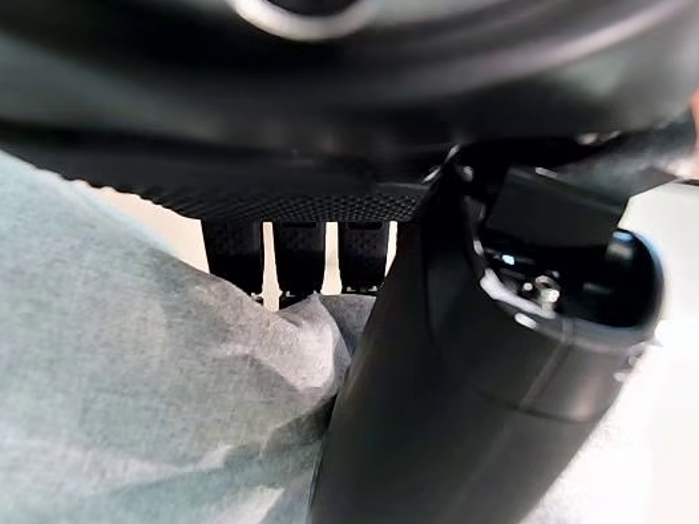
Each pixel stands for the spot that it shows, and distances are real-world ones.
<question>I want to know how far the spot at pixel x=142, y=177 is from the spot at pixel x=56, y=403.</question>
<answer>2.4 in</answer>
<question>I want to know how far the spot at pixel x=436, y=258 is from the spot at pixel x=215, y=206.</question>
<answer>1.9 in</answer>
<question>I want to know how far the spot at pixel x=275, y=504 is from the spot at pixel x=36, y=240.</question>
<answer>3.4 in</answer>
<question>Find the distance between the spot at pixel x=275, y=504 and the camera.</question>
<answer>3.9 in</answer>
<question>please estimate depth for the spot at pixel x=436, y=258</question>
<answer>2.8 in</answer>
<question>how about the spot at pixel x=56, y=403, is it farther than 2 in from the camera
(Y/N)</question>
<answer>Y</answer>
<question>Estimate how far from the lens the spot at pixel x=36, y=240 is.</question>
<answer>3.9 in</answer>
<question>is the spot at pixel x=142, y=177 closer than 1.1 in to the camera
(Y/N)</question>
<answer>N</answer>
